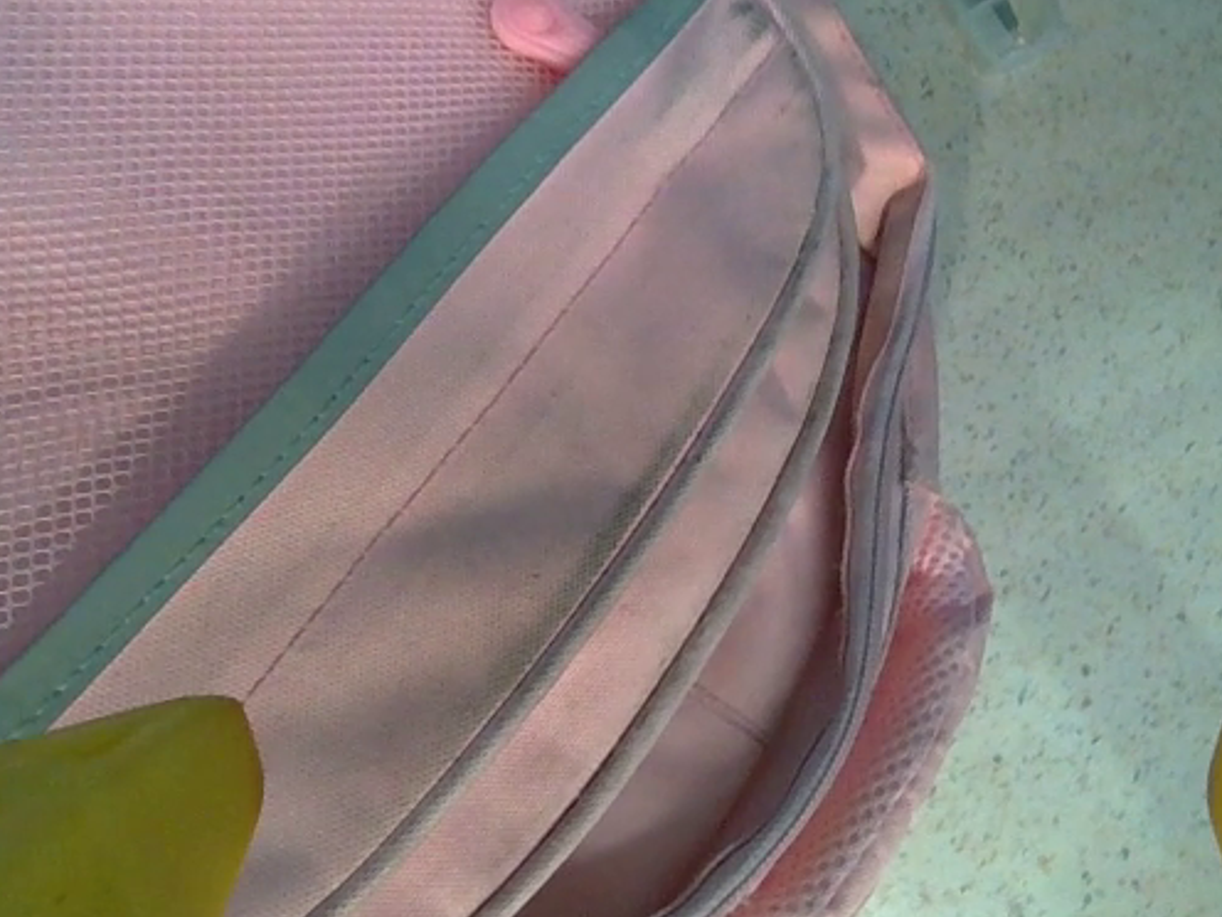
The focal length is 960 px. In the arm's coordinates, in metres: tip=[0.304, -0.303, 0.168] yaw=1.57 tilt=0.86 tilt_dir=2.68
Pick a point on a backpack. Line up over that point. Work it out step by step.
Backpack: at (789, 652)
Spot straight below the gripper: (532, 722)
Offset right in the image ~ 0.060 m
Offset up in the image ~ 0.012 m
Image right, in the arm's axes = (cos(yaw), sin(yaw)) = (cos(1.57), sin(1.57)) = (0.001, 1.000)
Image up, in the arm's axes = (-sin(yaw), cos(yaw)) = (-1.000, 0.001)
Move = offset right * image right + offset up * image up = 0.060 * (0.001, 1.000) + 0.012 * (-1.000, 0.001) = (-0.012, 0.060) m
Goal = tip + move = (0.304, -0.303) + (-0.012, 0.060) = (0.292, -0.243) m
Length of the move = sqrt((-0.012)**2 + 0.060**2) = 0.061 m
Lined up before moving (within 0.02 m)? 0.061 >= 0.02, so no
